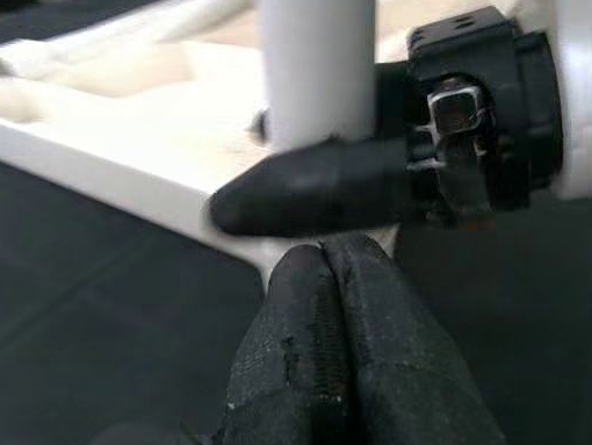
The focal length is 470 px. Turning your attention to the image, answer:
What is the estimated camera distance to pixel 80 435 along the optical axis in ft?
0.601

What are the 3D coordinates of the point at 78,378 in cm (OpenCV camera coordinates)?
(-9.4, 6.7, 20.5)

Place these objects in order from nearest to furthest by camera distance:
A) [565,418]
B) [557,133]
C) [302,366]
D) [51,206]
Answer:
1. [302,366]
2. [557,133]
3. [565,418]
4. [51,206]

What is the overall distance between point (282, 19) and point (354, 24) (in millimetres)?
19

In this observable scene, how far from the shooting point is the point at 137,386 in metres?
0.198

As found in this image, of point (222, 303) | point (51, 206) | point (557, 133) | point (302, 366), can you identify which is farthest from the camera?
point (51, 206)

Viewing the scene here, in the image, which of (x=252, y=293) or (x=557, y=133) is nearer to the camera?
(x=557, y=133)

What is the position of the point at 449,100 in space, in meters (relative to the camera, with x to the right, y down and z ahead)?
(0.039, -0.031, 0.118)

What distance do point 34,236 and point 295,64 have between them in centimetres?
23.3

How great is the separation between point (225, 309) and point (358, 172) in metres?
0.127

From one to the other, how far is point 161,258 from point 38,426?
9.8cm

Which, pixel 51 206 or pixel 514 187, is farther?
pixel 51 206

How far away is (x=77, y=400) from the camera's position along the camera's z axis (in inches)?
7.73

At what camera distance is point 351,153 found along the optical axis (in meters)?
0.124

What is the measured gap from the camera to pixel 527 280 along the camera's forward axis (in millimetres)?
224

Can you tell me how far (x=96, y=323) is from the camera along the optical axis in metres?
0.228

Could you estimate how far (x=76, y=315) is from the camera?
23.4 centimetres

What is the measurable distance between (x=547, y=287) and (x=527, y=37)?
0.140m

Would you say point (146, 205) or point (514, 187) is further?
point (146, 205)

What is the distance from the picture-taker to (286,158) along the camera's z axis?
0.139 meters

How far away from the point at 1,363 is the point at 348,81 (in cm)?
20.2

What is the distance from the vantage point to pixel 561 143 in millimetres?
117

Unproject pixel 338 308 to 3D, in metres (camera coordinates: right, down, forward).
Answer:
(0.007, 0.013, 0.073)
